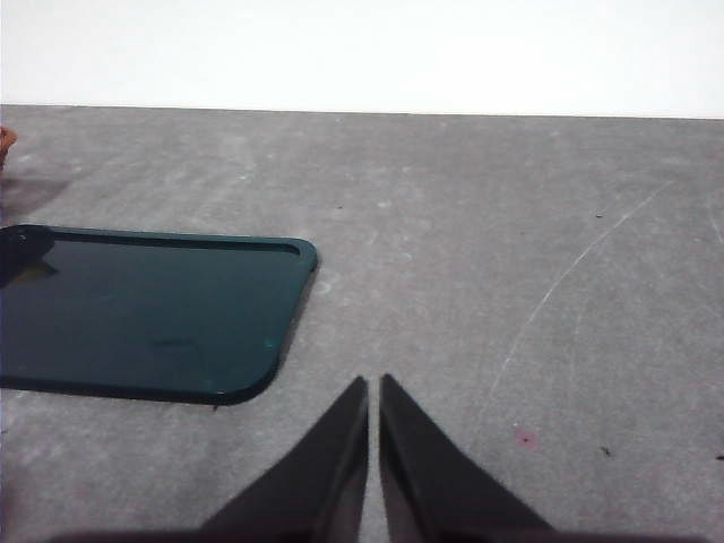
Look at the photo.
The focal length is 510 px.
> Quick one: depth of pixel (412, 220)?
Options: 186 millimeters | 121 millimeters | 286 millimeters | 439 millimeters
439 millimeters
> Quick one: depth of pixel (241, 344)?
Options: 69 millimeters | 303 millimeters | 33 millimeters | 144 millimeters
303 millimeters
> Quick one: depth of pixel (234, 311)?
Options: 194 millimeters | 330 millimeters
330 millimeters
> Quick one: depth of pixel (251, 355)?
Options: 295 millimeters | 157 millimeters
295 millimeters
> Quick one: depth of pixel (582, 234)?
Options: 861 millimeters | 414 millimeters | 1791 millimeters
414 millimeters
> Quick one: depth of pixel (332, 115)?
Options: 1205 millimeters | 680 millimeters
680 millimeters
